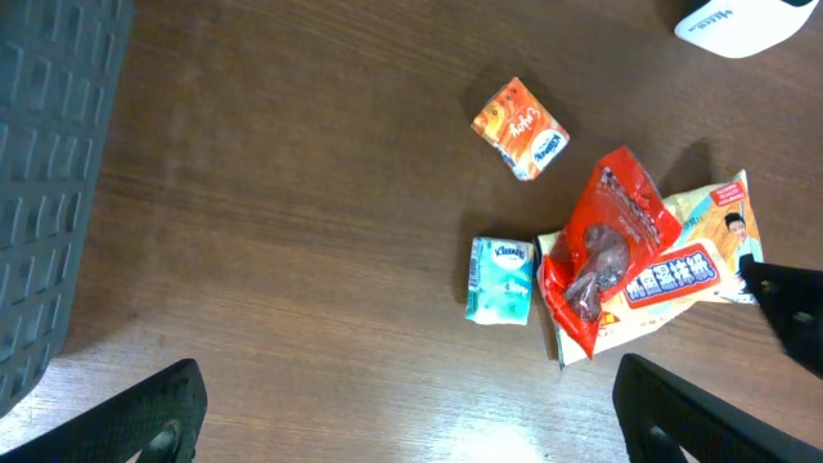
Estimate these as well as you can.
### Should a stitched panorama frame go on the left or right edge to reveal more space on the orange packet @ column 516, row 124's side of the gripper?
right

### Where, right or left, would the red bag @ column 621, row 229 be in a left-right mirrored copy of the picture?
left

